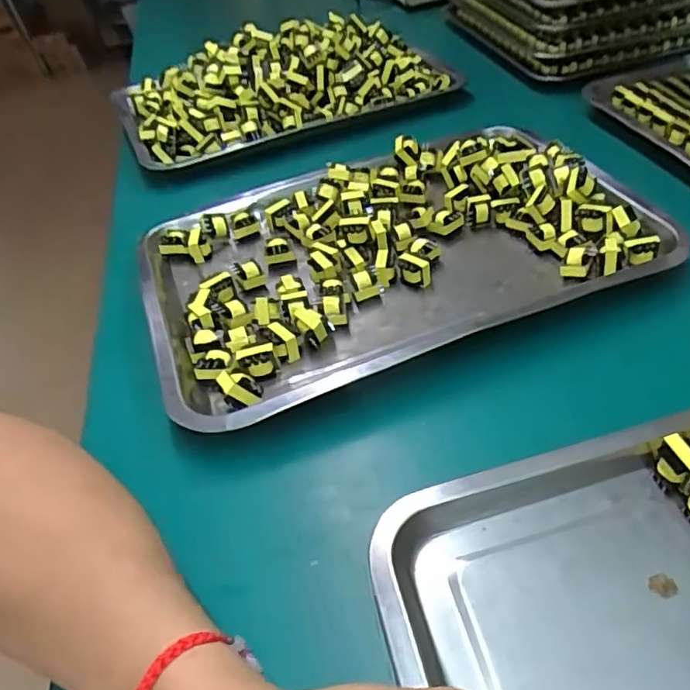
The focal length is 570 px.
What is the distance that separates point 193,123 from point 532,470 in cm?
54.5

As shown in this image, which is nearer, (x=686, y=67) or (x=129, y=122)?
(x=686, y=67)

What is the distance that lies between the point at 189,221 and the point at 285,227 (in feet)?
0.28

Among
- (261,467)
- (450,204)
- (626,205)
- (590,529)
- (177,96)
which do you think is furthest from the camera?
(177,96)

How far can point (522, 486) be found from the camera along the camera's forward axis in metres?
0.29

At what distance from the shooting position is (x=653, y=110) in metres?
0.56

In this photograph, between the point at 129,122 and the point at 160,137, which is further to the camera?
the point at 129,122

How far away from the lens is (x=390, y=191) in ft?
1.74

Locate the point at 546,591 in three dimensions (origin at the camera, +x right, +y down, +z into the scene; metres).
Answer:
(0.095, 0.117, 0.250)

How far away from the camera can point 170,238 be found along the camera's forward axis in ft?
1.71

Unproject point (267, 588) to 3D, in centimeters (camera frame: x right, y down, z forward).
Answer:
(-3.8, 12.3, 28.2)

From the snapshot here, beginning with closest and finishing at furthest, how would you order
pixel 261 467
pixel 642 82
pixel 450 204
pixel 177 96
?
pixel 261 467
pixel 450 204
pixel 642 82
pixel 177 96

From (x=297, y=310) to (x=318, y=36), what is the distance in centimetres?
47.5

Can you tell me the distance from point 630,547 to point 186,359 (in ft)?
0.99

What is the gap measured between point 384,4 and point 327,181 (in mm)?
732

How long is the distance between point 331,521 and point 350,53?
60.0cm

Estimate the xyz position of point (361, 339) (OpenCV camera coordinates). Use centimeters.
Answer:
(1.3, -0.3, 41.1)

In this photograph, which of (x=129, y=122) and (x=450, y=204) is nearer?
(x=450, y=204)

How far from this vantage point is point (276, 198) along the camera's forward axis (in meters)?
0.55

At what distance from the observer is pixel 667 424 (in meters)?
0.29

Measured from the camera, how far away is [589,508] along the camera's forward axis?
10.95 inches

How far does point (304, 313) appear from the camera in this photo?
400mm

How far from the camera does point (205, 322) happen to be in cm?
41.9
